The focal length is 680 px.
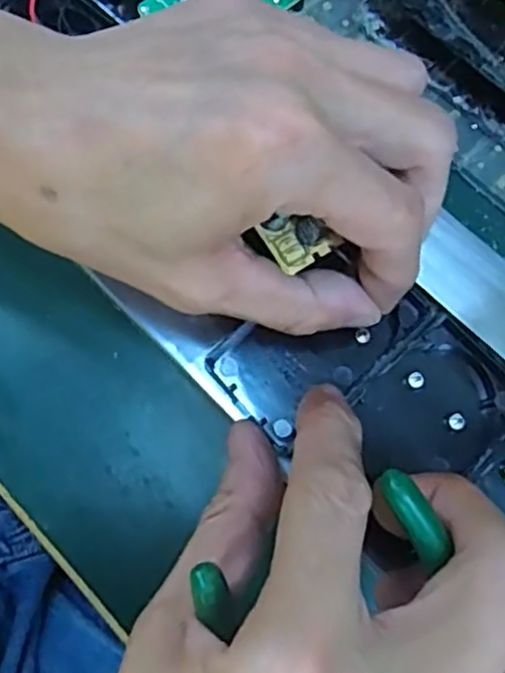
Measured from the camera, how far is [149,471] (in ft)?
0.982

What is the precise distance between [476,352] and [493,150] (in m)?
0.130

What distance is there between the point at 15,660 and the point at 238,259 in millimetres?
291

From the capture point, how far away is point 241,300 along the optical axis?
0.204 m

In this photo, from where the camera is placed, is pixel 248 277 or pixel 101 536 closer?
pixel 248 277

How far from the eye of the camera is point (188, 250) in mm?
181

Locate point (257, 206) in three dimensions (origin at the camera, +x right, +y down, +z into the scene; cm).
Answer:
(0.1, -3.2, 16.6)

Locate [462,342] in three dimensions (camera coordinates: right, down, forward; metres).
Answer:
(0.072, 0.001, 0.240)

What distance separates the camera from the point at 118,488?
0.981ft

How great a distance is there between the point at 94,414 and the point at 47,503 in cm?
3.9

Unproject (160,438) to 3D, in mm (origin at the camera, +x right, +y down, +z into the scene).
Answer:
(-39, 41, 302)

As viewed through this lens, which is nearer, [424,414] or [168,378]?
[424,414]

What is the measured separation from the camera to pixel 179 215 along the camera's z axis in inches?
6.68

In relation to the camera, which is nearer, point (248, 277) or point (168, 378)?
point (248, 277)

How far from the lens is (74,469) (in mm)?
304

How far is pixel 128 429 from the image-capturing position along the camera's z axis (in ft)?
1.003

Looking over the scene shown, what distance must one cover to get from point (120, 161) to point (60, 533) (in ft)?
0.605

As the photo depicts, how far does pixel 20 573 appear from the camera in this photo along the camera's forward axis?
41.0cm

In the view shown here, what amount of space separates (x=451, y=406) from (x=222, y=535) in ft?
0.305

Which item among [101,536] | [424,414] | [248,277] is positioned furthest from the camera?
[101,536]

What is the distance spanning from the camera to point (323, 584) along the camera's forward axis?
166 millimetres

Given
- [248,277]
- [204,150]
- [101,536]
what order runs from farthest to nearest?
[101,536] > [248,277] > [204,150]
